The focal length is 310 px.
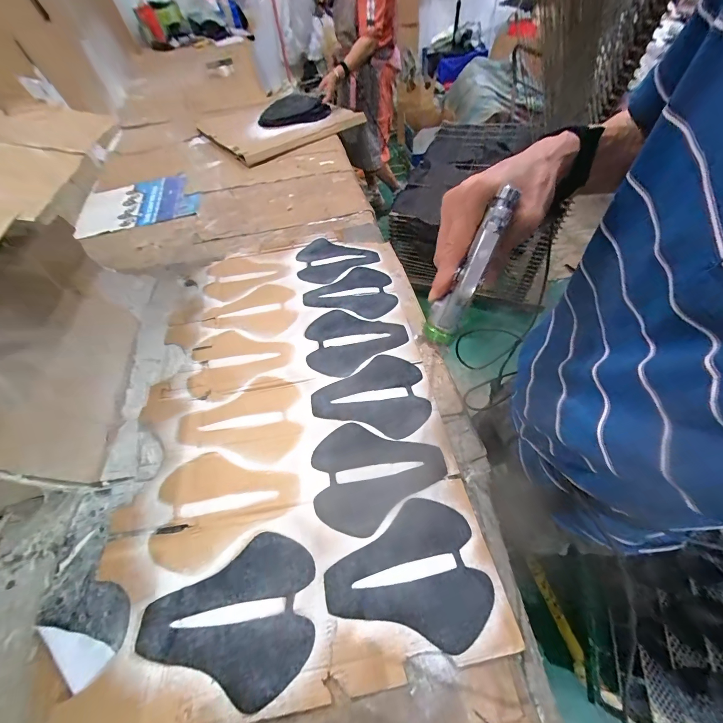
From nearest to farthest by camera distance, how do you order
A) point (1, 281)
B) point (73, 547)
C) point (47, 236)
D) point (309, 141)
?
point (73, 547), point (1, 281), point (47, 236), point (309, 141)

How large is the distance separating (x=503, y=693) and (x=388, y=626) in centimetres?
16.3

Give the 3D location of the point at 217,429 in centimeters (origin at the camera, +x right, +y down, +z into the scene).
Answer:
(-29.2, 13.7, 62.3)

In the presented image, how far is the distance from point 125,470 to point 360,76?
2328 millimetres

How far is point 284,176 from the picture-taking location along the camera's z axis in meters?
1.41

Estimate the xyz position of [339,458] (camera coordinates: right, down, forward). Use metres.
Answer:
(-0.041, 0.184, 0.584)

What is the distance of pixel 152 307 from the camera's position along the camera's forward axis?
0.82 metres

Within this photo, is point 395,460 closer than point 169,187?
Yes

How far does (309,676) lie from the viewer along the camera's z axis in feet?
1.32

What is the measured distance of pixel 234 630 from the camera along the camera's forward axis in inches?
17.04

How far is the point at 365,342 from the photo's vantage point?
2.413 feet

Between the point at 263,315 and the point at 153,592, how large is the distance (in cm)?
58.3

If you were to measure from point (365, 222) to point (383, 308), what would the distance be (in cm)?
50.2

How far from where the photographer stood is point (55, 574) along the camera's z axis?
487 millimetres

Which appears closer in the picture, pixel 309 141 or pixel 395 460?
pixel 395 460

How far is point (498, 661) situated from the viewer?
41.3 cm

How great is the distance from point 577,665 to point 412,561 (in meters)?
0.94

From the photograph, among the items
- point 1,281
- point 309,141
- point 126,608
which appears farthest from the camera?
point 309,141

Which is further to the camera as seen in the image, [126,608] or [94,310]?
[94,310]

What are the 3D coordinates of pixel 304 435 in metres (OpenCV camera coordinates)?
(-0.116, 0.150, 0.619)

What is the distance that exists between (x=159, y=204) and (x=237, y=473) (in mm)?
1359

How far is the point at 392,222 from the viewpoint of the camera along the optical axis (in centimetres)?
155.7

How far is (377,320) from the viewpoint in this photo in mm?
772
